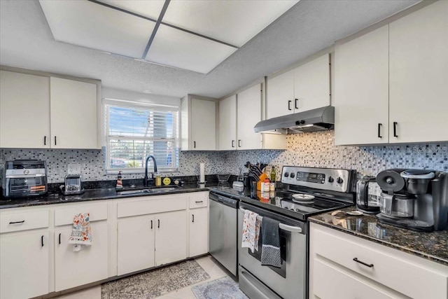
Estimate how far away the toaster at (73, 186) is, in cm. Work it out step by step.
Opposite edges: (73, 174), (73, 194)
True span: about 22.4 cm
Span in pixels = 194 - 174 = 20 px
Focal length: about 210 px
Depth = focal length * true span / span in pixels = 210 * 22.4 / 20 = 235.2 cm
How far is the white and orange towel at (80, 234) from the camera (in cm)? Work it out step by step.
Opposite edges: (76, 214), (79, 250)
True span: about 34.6 cm
Span in pixels = sqrt((79 - 76)^2 + (250 - 214)^2) = 36 px
Depth = focal length * true span / span in pixels = 210 * 34.6 / 36 = 201.8 cm
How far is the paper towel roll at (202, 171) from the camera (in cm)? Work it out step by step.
Opposite edges: (202, 162), (202, 183)
True span: about 32.1 cm
Span in pixels = 183 - 162 = 21 px
Depth = focal length * true span / span in pixels = 210 * 32.1 / 21 = 321.0 cm
